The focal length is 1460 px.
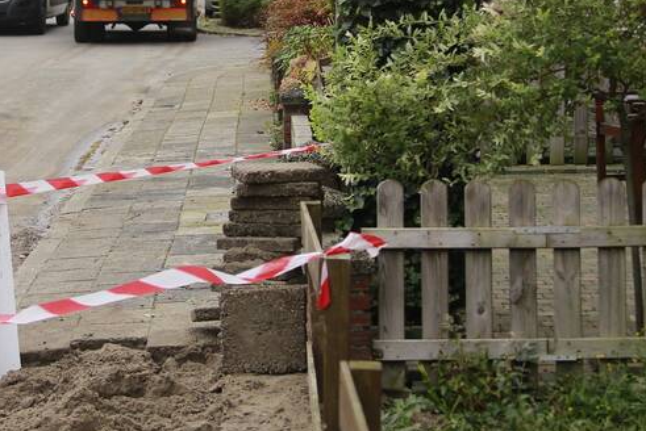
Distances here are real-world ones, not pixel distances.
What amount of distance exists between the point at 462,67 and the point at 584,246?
1395 mm

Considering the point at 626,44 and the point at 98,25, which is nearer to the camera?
the point at 626,44

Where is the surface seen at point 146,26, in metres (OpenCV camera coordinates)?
(-3.98, -4.28, 32.76)

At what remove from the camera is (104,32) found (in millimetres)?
29063

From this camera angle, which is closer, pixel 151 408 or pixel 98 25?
pixel 151 408

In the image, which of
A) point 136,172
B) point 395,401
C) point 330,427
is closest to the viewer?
point 330,427

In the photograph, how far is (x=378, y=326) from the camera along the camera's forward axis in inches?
220

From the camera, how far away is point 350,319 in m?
5.22

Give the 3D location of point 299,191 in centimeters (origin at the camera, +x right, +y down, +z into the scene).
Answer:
(-11, -11, 650)

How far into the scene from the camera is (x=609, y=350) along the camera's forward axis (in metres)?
5.45

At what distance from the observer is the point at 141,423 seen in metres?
5.58

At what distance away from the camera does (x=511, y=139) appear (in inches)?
227

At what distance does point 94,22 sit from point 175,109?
435 inches

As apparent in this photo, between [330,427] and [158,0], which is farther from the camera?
[158,0]

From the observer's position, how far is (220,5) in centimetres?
3233

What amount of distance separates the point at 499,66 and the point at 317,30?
8.09 meters

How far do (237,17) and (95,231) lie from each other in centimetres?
2225

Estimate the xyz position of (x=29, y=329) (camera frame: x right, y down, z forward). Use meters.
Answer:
(-1.40, 0.55, 6.91)

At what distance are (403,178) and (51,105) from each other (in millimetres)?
12610

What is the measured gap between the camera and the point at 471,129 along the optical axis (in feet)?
18.8

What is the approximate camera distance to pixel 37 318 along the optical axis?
515 cm

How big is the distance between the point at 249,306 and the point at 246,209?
860 mm

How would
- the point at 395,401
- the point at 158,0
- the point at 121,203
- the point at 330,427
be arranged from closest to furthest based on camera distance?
the point at 330,427, the point at 395,401, the point at 121,203, the point at 158,0
